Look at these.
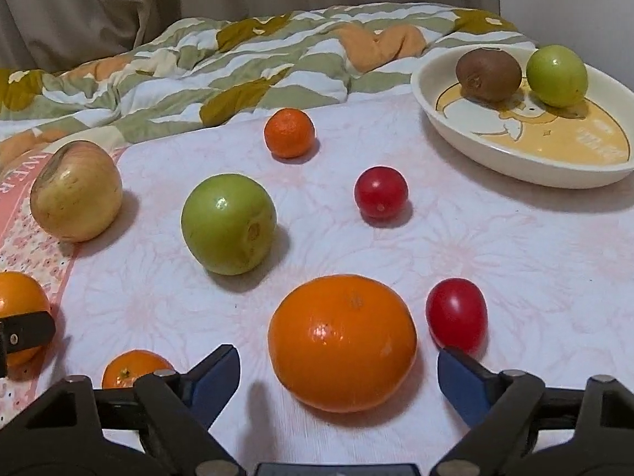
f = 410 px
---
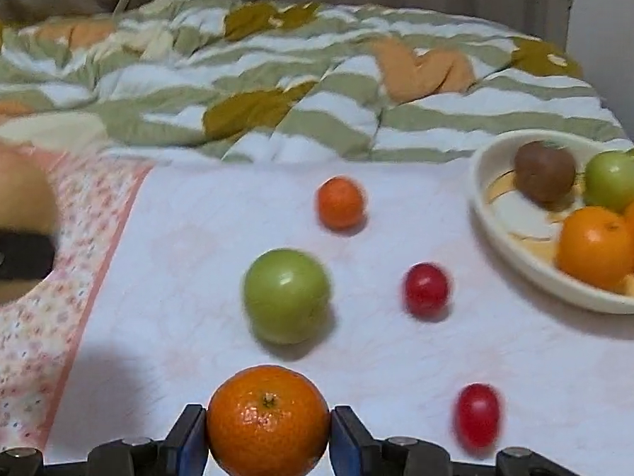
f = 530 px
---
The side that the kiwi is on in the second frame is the right.
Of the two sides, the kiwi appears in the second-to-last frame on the right.
